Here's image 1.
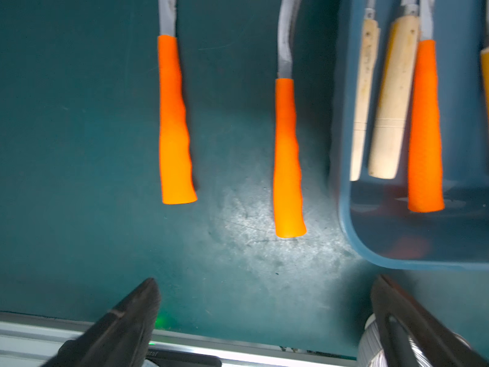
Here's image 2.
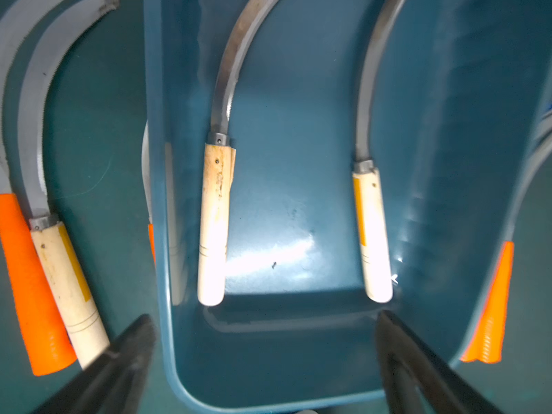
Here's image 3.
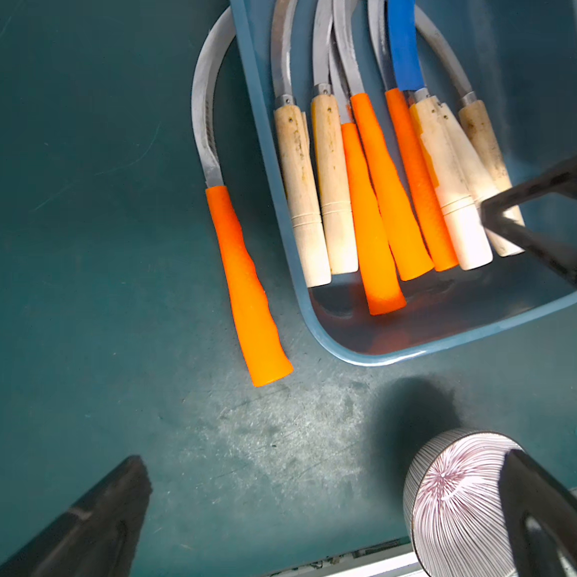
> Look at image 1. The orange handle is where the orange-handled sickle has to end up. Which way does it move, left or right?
Left
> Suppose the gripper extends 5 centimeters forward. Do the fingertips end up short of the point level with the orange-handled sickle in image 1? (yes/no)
Yes
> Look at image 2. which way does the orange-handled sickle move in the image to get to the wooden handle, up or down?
Up
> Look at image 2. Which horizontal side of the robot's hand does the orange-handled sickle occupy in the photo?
Left
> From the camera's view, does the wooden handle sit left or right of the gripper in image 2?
Left
